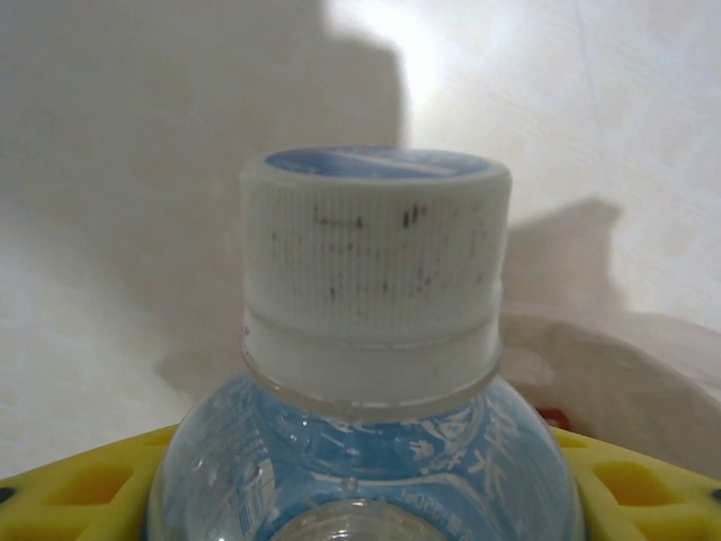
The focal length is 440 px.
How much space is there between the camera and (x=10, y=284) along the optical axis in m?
0.296

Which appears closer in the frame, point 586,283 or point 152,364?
point 586,283

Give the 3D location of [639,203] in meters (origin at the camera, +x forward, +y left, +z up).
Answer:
(0.280, -0.178, 0.045)

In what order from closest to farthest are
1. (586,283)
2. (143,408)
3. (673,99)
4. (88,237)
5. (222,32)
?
(222,32) → (673,99) → (88,237) → (586,283) → (143,408)

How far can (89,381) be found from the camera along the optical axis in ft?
1.132

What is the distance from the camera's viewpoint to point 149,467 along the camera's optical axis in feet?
0.234

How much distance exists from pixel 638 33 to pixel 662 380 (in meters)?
0.179

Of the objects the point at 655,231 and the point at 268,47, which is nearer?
the point at 268,47

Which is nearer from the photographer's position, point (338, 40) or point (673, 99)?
point (338, 40)

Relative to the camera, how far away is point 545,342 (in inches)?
9.31

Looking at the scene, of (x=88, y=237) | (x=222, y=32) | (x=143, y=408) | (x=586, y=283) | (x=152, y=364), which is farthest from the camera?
(x=143, y=408)

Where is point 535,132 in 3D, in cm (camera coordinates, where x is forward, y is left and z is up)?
(25.5, -10.1, 8.2)

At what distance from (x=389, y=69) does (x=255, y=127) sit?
80 mm

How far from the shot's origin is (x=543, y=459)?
2.88 inches

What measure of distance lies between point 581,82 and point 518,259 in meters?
0.112

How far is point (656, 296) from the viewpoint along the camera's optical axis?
31.6cm

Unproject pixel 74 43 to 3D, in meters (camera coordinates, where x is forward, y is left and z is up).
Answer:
(0.222, 0.144, 0.116)

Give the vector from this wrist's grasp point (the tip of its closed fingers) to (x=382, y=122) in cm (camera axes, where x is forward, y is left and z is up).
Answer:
(15.6, -1.2, 12.1)

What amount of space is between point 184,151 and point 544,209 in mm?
221

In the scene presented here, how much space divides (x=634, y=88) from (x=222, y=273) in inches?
10.66

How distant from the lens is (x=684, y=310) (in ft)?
1.060

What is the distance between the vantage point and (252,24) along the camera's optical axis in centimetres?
22.1

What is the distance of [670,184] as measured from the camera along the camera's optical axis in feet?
0.897

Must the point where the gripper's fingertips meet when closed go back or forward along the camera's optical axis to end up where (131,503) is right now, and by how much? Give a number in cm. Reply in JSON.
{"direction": "back", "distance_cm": 3.3}

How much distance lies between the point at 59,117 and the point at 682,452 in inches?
13.36

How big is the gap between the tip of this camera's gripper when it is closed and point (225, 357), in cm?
26.5

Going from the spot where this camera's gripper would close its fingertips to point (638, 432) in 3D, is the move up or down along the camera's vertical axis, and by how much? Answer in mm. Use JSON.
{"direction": "down", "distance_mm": 38}
